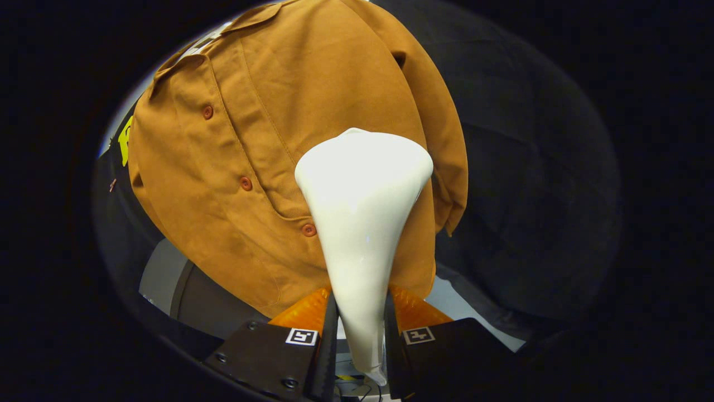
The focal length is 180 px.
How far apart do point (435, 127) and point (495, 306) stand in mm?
912

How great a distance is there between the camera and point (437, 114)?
0.522 feet

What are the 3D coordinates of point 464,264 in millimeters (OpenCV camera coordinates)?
(483, 297, 714)

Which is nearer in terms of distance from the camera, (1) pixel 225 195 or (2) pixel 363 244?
(2) pixel 363 244

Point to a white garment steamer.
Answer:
(362,212)

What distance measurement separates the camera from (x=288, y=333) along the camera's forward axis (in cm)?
6.1

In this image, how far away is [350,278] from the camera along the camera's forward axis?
0.11 metres

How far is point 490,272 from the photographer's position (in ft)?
1.86

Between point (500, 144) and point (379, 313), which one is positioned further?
point (500, 144)

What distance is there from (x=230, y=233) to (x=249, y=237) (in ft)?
0.11

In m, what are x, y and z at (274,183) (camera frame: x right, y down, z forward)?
(-0.081, -0.027, 0.159)

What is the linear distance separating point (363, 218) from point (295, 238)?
0.349ft

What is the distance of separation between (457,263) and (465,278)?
0.343ft

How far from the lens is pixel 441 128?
16.8cm

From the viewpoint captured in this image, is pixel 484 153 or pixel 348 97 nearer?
pixel 348 97

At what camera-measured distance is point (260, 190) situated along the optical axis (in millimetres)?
159

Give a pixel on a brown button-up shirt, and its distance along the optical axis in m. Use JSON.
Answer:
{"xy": [268, 139], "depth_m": 0.138}

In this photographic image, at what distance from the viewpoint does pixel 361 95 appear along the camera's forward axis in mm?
135

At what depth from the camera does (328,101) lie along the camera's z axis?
13.1 centimetres
